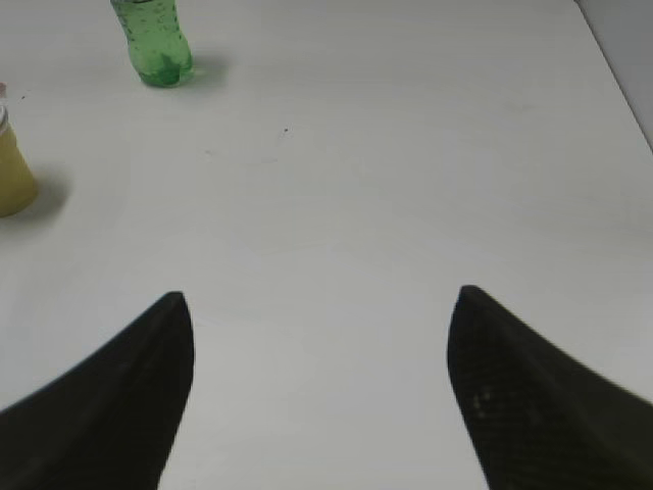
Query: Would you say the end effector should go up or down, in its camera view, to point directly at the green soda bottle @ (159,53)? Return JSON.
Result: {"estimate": "up"}
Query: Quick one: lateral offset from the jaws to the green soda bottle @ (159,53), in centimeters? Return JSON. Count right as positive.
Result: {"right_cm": -15}
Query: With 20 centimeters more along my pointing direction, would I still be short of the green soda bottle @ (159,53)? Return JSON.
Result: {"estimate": true}
